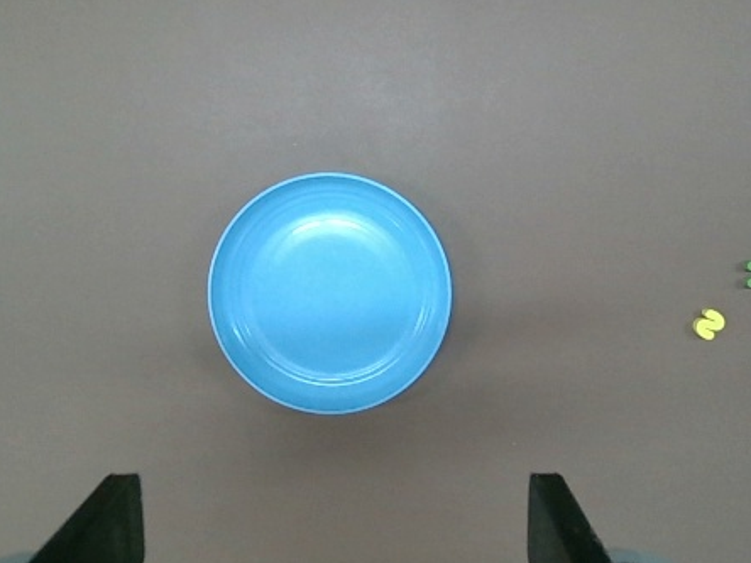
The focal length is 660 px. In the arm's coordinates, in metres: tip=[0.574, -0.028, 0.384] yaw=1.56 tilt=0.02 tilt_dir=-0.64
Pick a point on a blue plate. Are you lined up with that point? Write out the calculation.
Blue plate: pixel (330, 293)
Spot straight below the gripper: (371, 268)
Gap right in the picture: about -0.035 m
Gap up in the picture: about -0.019 m
Picture right, in the arm's axes = (cos(yaw), sin(yaw)) = (cos(1.56), sin(1.56)) = (0.011, 1.000)
Picture up, in the arm's axes = (-sin(yaw), cos(yaw)) = (-1.000, 0.011)
Move = gap right * picture right + gap up * picture up = -0.035 * (0.011, 1.000) + (-0.019) * (-1.000, 0.011) = (0.019, -0.035) m
Goal = tip + move = (0.574, -0.028) + (0.019, -0.035) = (0.593, -0.063) m
Distance to move = sqrt(0.019^2 + (-0.035)^2) = 0.040 m
Lined up (within 0.02 m)? 0.040 >= 0.02, so no
